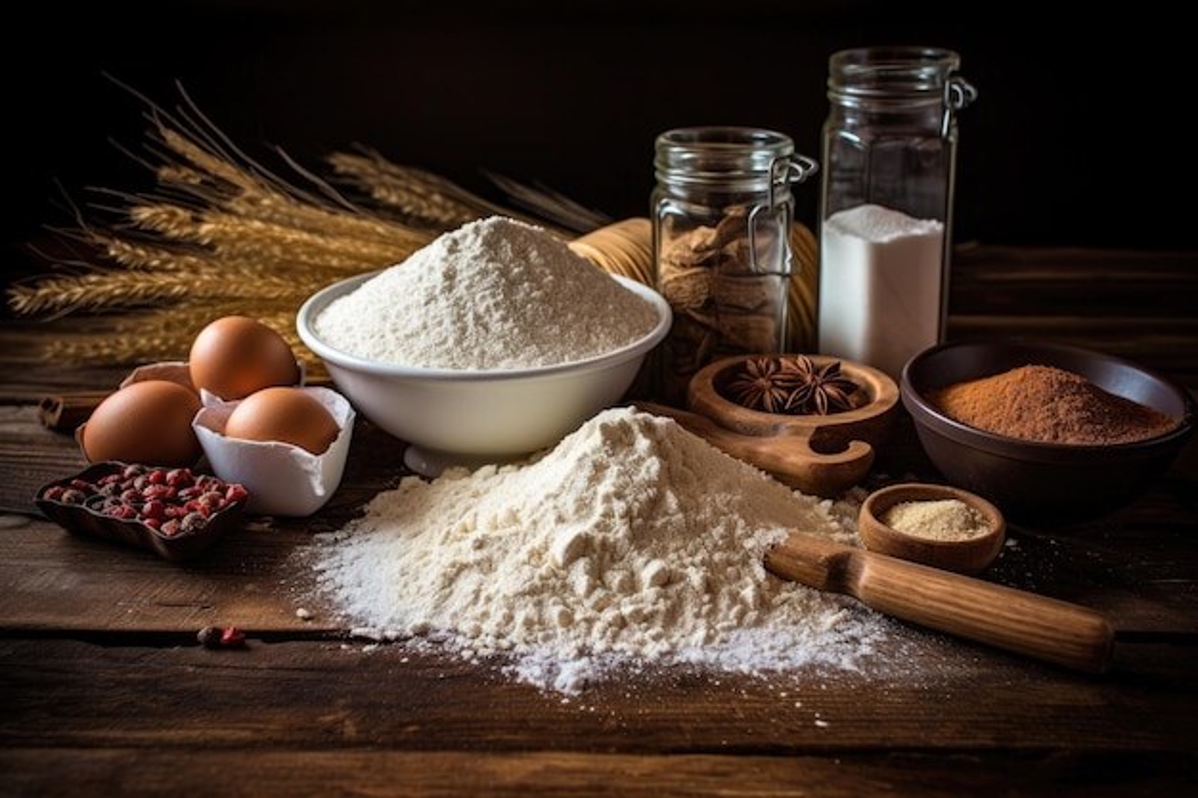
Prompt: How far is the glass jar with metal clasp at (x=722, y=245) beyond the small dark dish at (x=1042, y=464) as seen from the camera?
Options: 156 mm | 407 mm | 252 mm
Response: 156 mm

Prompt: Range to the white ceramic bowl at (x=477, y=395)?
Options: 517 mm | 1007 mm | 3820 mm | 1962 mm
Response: 1007 mm

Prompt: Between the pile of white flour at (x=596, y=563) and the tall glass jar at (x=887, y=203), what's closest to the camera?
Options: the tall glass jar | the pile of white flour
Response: the pile of white flour

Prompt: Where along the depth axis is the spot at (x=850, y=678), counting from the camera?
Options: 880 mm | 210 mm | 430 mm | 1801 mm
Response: 880 mm

